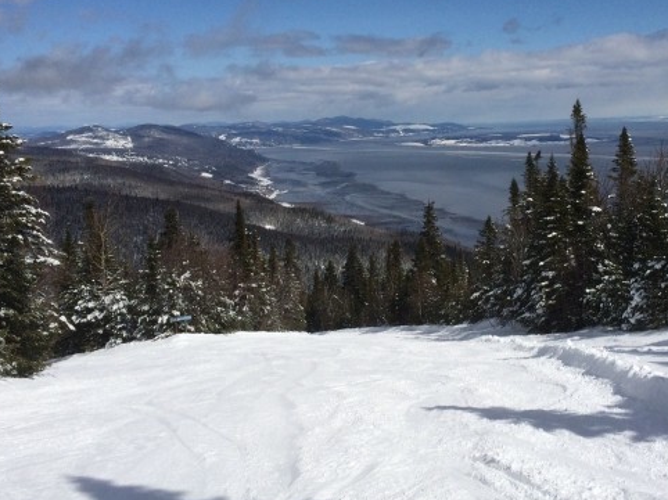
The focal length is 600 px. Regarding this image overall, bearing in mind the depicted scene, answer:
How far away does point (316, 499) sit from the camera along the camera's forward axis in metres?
6.29

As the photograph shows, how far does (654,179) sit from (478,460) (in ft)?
70.4

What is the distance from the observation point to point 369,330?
42.8 m

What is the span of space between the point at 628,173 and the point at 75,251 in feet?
119

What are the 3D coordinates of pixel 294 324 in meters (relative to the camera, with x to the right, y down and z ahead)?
(-3.80, 7.38, 61.29)

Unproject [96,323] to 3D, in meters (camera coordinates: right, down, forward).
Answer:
(-13.18, 4.05, 35.57)

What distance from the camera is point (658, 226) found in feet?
75.9

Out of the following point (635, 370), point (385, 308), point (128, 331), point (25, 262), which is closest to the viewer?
point (635, 370)

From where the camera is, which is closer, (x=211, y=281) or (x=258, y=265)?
(x=211, y=281)

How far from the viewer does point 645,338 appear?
19.2 m

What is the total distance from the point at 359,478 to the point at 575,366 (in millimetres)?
6539

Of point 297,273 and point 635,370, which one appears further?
point 297,273

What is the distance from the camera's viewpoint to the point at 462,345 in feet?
64.0

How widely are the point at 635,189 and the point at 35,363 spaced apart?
29.2 meters

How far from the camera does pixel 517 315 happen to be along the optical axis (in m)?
32.7

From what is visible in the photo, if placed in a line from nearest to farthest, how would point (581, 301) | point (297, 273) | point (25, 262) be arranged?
point (25, 262) → point (581, 301) → point (297, 273)

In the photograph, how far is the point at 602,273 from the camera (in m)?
25.4

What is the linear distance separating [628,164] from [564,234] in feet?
50.6

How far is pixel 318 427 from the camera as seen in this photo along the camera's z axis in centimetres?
876

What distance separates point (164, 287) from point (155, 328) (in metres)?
2.26

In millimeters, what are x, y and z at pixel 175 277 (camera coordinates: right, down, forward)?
(-8653, 1480, 34474)

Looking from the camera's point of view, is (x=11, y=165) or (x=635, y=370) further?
(x=11, y=165)

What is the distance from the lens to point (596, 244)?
2743 centimetres
